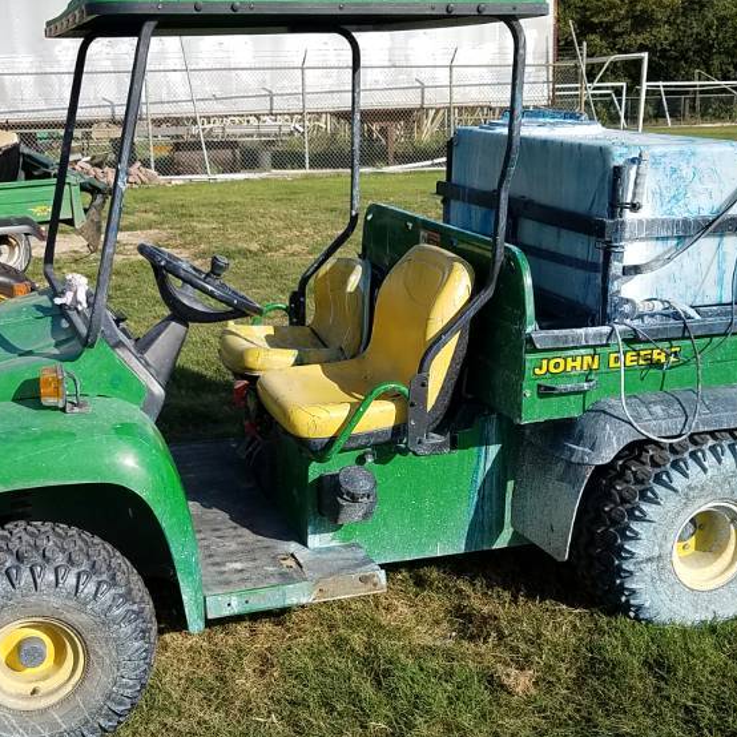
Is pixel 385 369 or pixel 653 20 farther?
pixel 653 20

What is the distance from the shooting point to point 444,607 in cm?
390

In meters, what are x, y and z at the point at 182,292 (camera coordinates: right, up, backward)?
(-0.67, 0.27, -3.82)

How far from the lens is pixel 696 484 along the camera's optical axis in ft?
11.8

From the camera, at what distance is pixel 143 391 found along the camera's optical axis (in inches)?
135

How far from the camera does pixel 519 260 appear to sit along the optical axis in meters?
3.39

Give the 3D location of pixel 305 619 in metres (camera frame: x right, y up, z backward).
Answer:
(-0.23, -0.91, -3.84)

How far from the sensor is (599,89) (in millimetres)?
27091

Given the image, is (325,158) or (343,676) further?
(325,158)

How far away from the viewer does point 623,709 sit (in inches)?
129

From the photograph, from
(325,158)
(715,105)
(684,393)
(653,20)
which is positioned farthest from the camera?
(653,20)

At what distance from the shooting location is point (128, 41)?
21.4 meters

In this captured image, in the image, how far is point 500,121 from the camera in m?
4.60

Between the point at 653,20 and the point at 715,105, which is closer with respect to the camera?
the point at 715,105

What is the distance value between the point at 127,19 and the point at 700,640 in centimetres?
270

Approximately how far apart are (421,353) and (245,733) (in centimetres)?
136

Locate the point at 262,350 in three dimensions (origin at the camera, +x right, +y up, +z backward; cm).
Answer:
(-43, 7, -434)

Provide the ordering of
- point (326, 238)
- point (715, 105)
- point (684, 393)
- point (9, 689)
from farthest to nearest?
point (715, 105) > point (326, 238) > point (684, 393) > point (9, 689)

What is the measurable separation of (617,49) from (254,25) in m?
37.2

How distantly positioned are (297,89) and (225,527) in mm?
17873

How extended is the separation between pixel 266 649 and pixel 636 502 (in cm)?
136

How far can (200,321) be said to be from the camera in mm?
3735

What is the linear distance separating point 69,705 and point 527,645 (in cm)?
152
